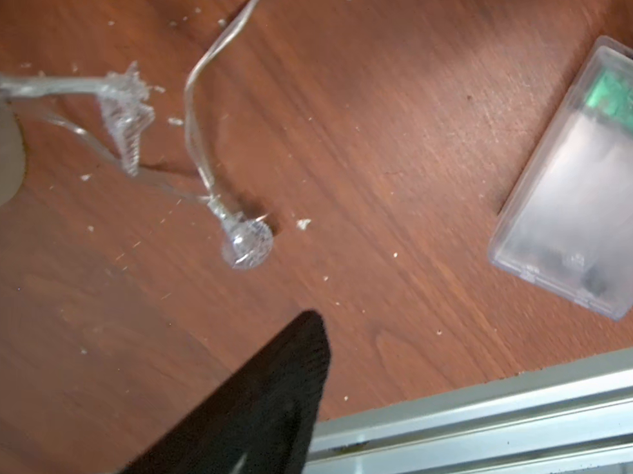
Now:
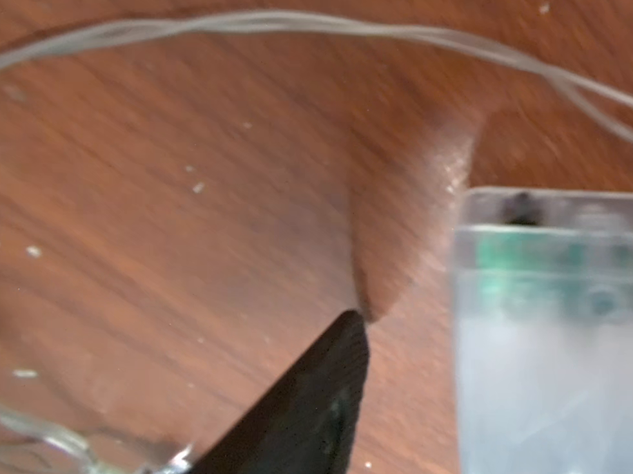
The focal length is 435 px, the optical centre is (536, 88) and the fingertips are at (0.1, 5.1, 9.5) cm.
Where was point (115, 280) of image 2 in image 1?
[268, 57]
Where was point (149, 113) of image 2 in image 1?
out of view
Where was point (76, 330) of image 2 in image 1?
[228, 94]
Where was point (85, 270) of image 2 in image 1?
[252, 45]
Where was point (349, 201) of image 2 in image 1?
[446, 29]
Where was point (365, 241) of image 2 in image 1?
[448, 62]
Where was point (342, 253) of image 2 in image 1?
[430, 67]
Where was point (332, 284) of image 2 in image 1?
[415, 92]
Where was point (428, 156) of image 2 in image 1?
[507, 7]
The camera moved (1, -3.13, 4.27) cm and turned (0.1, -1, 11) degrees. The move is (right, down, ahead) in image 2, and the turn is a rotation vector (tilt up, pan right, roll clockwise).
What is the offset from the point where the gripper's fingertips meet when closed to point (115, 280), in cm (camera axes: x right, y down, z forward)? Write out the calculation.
In image 1: (268, 57)
Lens distortion: small, but non-square pixels can throw off triangulation
Depth by eye: about 9.3 cm
Right of the camera: about -9.0 cm
Down from the camera: about 3.8 cm
From the fingertips = (right, down, depth) - fingertips = (-9.0, 3.8, 9.3) - (0.1, 5.1, 9.5) = (-9.1, -1.3, -0.2) cm
If I closed now, would that point be between the fingertips? no
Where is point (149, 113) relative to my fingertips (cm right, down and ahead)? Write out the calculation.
In image 1: out of view, so can't triangulate
Depth by eye: about 7.6 cm
Right of the camera = (x - centre x) * depth / focal length = (149 - 536) * 7.6 / 435 = -6.8 cm
Down from the camera = (y - centre y) * depth / focal length = (113 - 88) * 7.6 / 435 = 0.4 cm
From the fingertips = (right, down, depth) - fingertips = (-6.8, 0.4, 7.6) - (0.1, 5.1, 9.5) = (-6.9, -4.7, -1.9) cm
If I closed now, would that point be between the fingertips? no
